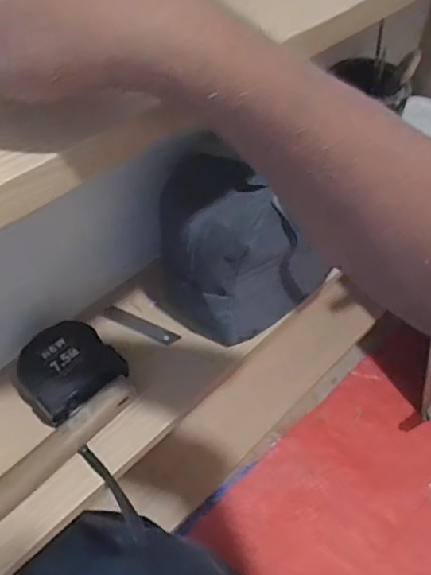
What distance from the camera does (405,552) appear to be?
879 millimetres

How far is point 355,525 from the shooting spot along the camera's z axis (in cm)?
90.6

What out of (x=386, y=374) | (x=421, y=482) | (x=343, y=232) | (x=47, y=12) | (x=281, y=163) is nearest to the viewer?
(x=47, y=12)

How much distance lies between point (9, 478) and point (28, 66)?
1.251ft

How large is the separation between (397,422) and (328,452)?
162mm

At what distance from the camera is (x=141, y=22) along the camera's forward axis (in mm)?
184

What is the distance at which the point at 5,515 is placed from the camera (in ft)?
1.522

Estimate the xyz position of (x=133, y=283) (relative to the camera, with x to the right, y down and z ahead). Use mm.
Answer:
(-94, -5, 615)

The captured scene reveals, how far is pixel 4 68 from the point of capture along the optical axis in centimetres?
19.4

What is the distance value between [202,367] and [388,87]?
0.420m

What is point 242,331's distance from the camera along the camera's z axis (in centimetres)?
55.4

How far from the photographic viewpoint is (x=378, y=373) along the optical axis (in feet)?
3.565

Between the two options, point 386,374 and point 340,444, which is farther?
point 386,374

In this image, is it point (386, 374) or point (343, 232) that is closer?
point (343, 232)

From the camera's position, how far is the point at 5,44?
0.619 ft

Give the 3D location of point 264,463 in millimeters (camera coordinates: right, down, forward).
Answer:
(87, 308, 966)

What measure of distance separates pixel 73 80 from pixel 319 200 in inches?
4.60

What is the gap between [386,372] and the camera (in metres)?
1.087

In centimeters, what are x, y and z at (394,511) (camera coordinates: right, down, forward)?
(29.7, 37.1, 91.1)

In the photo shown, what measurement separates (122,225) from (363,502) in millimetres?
651

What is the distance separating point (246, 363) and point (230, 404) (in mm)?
77

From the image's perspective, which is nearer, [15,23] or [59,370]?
[15,23]

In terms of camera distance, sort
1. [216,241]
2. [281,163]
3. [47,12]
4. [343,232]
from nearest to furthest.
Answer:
[47,12]
[281,163]
[343,232]
[216,241]
